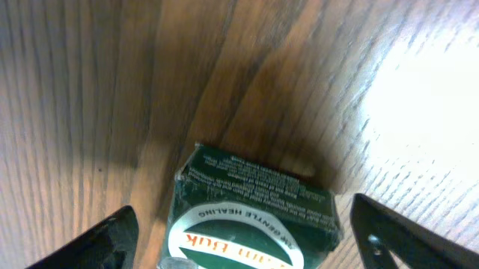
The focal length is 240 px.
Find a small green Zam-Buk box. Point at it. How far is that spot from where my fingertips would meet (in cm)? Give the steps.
Where the fingertips would meet: at (236, 222), depth ≈ 9.5 cm
Small green Zam-Buk box: at (253, 220), depth ≈ 8.6 cm
Ahead = object depth − fingertip depth = 8.6 − 9.5 = -0.9 cm
Right of the fingertips ≈ 0.6 cm
Down from the fingertips ≈ -0.4 cm
Distance = √(ahead² + right² + down²) = √((-0.9)² + 0.6² + (-0.4)²) = 1.2 cm
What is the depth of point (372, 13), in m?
0.075
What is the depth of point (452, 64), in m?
0.077
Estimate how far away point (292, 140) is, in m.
0.098
